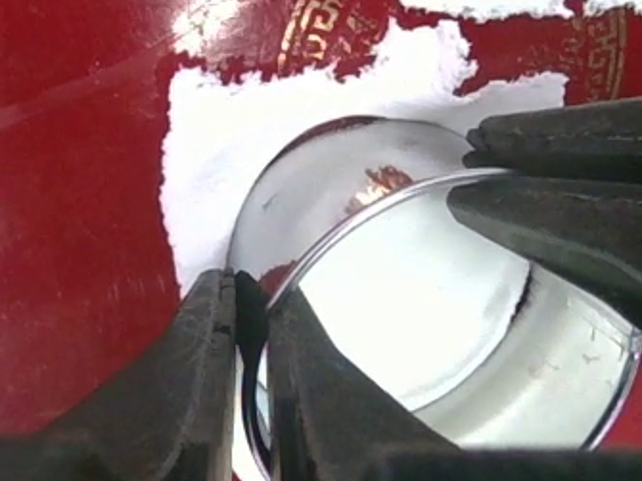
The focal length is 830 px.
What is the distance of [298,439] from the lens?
0.079m

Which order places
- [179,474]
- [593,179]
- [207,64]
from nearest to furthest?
1. [179,474]
2. [593,179]
3. [207,64]

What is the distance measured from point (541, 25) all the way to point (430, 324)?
0.061 metres

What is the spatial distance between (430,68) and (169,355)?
76 mm

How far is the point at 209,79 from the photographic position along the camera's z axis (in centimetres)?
13.9

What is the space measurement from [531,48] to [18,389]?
0.115m

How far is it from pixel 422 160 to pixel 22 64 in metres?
0.071

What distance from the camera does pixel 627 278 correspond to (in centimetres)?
12.0

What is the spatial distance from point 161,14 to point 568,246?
7.3 cm

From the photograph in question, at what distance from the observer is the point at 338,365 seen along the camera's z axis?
0.102m

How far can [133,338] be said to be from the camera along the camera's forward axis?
156 millimetres

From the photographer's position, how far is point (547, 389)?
0.561ft

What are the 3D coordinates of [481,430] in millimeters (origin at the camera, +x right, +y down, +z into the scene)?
(32, 38, 172)

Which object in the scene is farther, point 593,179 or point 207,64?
point 207,64

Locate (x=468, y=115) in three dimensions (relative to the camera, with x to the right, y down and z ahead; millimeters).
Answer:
(27, -24, 157)

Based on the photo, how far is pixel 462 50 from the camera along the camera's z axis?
0.152m

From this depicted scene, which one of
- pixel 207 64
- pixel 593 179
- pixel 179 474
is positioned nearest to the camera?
pixel 179 474

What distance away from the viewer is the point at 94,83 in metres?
0.134

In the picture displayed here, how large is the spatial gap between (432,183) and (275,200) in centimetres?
2.9

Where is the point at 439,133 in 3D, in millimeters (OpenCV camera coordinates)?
(22, -20, 154)

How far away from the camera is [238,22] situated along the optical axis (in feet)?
0.449

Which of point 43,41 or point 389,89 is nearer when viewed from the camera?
point 43,41

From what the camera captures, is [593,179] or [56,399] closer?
[593,179]
